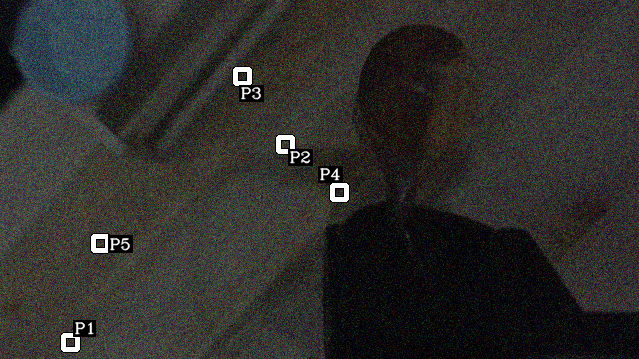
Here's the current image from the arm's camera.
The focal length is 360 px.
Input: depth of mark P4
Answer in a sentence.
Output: It's 27.5 centimeters away.
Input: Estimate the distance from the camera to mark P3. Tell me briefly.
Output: Maybe 28.8 centimeters.
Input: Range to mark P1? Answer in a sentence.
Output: The camera is 30.0 centimeters from mark P1.
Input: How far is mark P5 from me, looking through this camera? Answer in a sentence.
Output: The depth is 29.9 centimeters.
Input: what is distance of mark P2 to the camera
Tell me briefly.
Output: About 28.2 centimeters.
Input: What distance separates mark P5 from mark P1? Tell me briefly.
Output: roughly 8.6 centimeters
